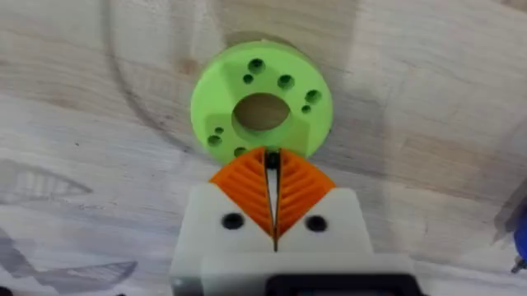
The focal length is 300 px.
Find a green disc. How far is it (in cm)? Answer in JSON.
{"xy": [260, 67], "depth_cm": 17.2}
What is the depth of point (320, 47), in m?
0.18
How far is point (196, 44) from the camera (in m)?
0.18
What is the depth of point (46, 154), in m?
0.22
